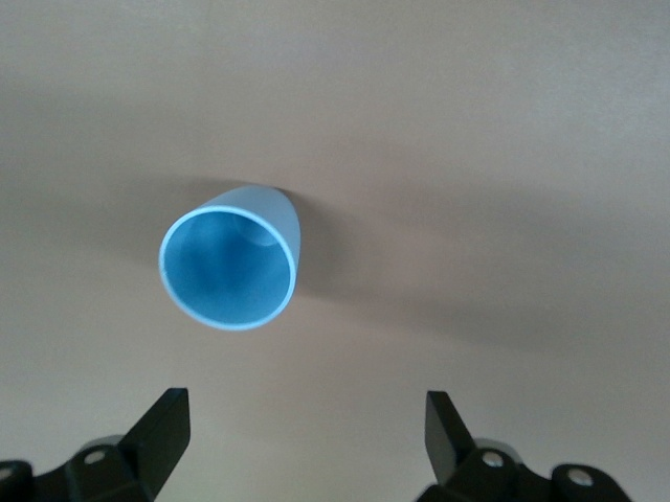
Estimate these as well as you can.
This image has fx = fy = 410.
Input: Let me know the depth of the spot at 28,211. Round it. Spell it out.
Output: Thirteen inches.
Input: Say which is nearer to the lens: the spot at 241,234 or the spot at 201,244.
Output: The spot at 201,244.
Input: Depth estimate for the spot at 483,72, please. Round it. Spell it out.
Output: Eleven inches.
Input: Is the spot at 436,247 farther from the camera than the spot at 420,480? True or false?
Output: False.
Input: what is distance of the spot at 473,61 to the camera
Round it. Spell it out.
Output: Eleven inches.
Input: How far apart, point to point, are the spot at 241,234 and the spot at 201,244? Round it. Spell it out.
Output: Two inches.
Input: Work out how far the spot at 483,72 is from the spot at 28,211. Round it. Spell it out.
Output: Fifteen inches.
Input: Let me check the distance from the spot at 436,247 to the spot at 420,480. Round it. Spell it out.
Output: Eleven inches.
